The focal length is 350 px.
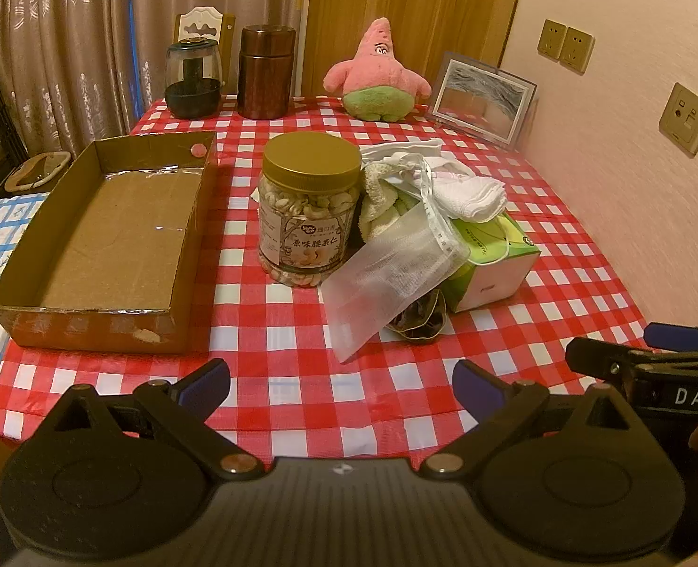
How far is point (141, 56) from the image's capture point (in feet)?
3.95

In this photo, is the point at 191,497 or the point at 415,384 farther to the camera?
the point at 415,384

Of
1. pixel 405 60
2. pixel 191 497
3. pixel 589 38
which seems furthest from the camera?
pixel 405 60

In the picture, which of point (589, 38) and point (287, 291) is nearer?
point (287, 291)

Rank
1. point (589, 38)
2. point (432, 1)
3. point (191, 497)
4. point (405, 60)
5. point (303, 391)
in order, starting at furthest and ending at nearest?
1. point (405, 60)
2. point (432, 1)
3. point (589, 38)
4. point (303, 391)
5. point (191, 497)

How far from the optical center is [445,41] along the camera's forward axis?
2.295 ft

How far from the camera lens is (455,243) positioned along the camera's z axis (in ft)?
0.97

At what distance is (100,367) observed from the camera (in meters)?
0.27

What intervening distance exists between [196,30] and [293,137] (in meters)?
1.17

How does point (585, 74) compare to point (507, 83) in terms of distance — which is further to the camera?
point (507, 83)

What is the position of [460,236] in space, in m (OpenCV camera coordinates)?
(0.107, -0.044, 0.324)

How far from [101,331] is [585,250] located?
67.8 cm

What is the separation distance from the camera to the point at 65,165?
137.8cm

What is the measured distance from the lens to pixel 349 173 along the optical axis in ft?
0.99

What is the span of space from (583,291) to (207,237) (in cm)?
52.4

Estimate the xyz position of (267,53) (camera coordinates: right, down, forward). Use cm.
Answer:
(-15.7, -44.6, 56.3)

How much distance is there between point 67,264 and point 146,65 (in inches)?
59.57

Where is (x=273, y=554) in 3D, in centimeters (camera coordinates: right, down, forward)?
(-1.0, 3.8, 3.8)

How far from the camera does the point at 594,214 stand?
0.53 meters

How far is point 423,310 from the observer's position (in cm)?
33.0

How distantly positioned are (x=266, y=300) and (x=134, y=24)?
168.0cm

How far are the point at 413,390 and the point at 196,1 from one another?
5.620 ft

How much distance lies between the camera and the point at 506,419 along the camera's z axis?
0.07 m
